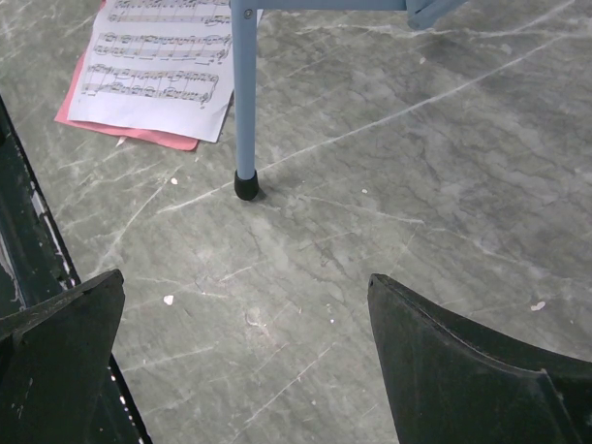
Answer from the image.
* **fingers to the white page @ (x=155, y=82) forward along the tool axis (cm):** 29.7
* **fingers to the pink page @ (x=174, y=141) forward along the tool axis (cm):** 23.5
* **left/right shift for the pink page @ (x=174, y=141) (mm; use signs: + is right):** -73
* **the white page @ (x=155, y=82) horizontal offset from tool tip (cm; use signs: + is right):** -9.7
